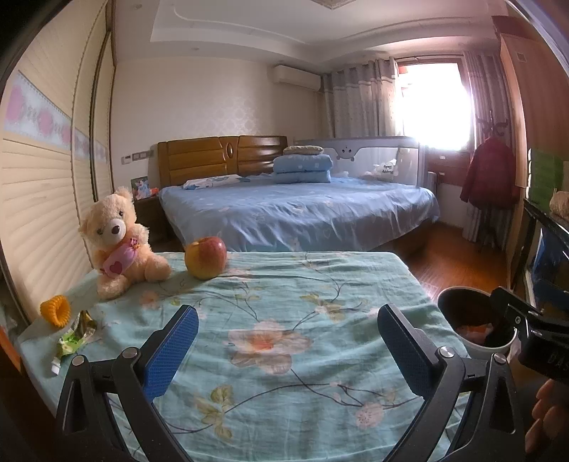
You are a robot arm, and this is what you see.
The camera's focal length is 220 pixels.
From this vantage point, how far off is the surface at [122, 306] (m)? Just the number.
0.32
What depth does the camera see the surface at [344, 82] at (m)? Just the number.
2.57
Looking at this photo, what's the depth of the surface at [248, 274] (m)? Just the number.
0.44
Which one is less deep in the scene, the surface at [280, 74] or the surface at [334, 108]?
surface at [280, 74]
Between the surface at [380, 103] and the surface at [171, 204], which is nearer the lens?
surface at [171, 204]
